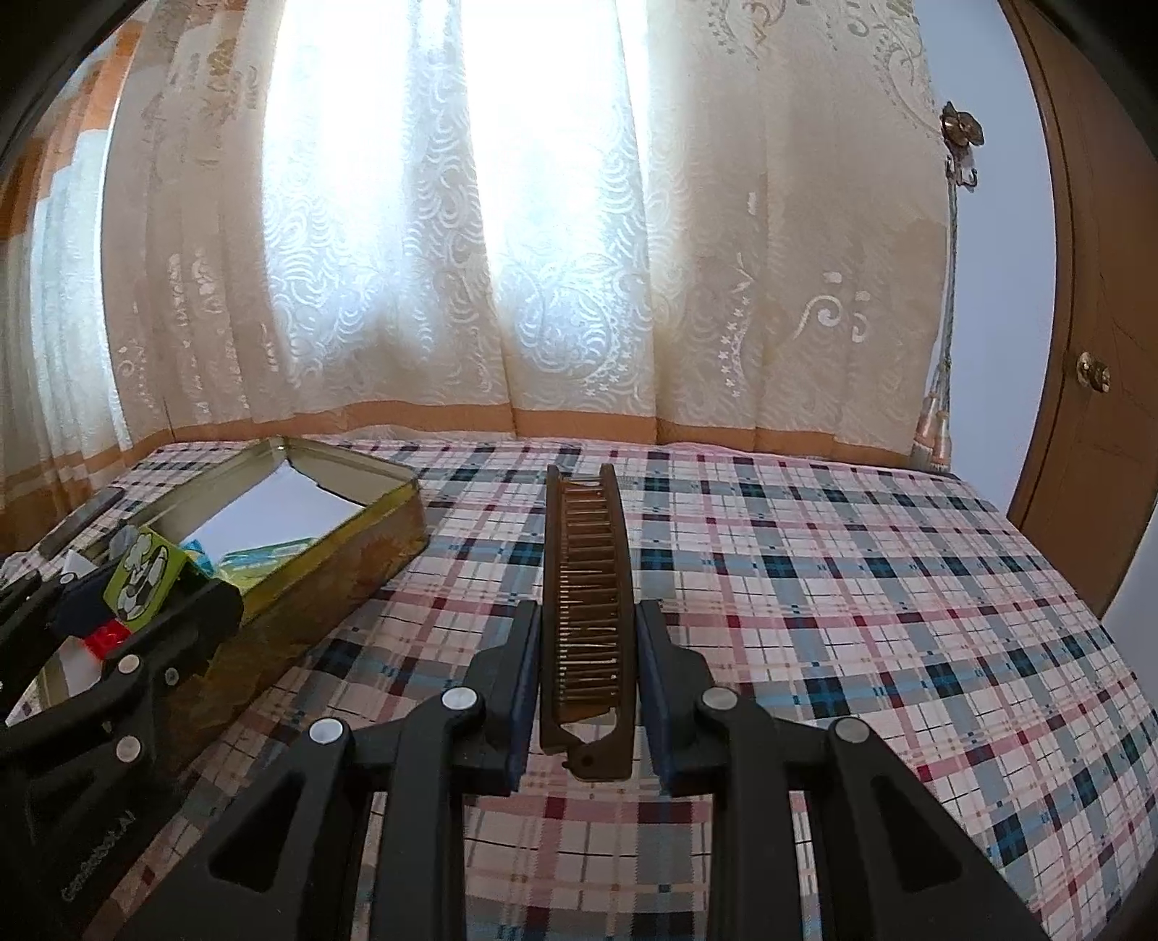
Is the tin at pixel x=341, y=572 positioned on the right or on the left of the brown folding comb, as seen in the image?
Left
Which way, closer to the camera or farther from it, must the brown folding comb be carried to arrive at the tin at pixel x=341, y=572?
Farther
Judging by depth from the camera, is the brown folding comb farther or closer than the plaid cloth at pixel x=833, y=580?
Closer
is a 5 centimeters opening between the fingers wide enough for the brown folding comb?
Yes
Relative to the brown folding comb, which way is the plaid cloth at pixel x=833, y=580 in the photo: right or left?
Right
